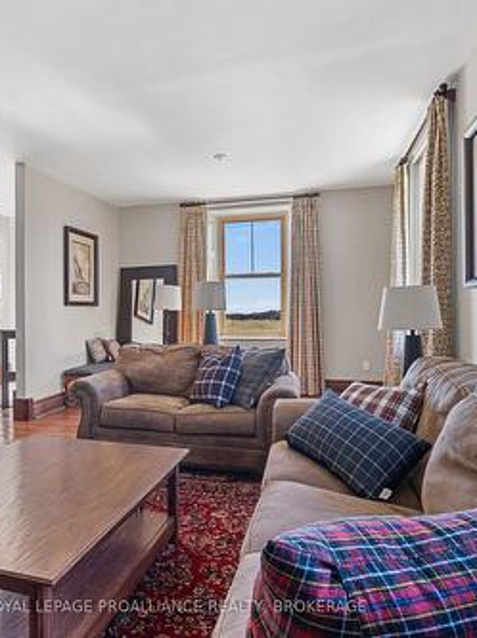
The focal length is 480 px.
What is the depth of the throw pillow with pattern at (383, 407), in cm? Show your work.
Opposite edges: (343, 390), (417, 423)
Real size ≈ 36.3 cm
Size in the image = √((417 - 343)² + (423 - 390)²) = 81 px
Depth = focal length × real size / size in the image = 480 × 36.3 / 81 = 215.1 cm
